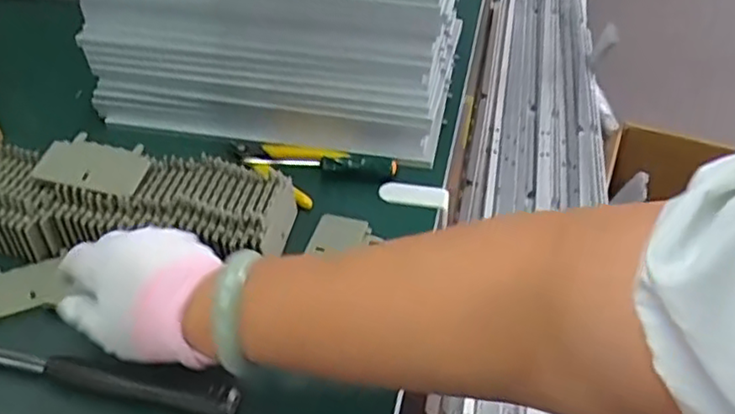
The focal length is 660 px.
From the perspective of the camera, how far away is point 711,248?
22.2 centimetres

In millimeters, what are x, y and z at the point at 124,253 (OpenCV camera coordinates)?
(-151, 29, 411)

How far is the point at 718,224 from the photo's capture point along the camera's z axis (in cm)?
22.5

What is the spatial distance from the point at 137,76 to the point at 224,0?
13.0 centimetres

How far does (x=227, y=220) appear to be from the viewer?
1.647ft

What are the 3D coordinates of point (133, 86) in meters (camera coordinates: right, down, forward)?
(-0.231, -0.119, 0.649)

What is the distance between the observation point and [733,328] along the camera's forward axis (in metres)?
0.213

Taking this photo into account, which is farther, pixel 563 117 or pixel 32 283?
pixel 563 117

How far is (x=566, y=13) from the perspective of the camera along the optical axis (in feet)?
3.939

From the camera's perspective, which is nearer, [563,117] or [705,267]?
[705,267]

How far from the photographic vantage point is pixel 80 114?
67.9 cm

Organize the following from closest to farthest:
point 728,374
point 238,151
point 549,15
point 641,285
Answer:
1. point 728,374
2. point 641,285
3. point 238,151
4. point 549,15

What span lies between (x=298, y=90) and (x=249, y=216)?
0.554 feet

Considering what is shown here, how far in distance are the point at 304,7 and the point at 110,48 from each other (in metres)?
0.203

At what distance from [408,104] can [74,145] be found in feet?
0.943

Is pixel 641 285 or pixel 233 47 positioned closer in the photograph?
pixel 641 285

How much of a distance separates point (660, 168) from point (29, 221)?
2.900 feet

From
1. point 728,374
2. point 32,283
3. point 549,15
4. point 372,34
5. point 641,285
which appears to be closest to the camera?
point 728,374

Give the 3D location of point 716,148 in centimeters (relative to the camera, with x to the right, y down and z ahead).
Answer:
(55.0, -9.2, 104.0)

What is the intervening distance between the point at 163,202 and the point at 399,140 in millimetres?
226

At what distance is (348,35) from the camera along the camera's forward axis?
57.5 centimetres

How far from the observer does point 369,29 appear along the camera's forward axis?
0.566 m

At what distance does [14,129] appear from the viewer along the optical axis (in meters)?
0.665
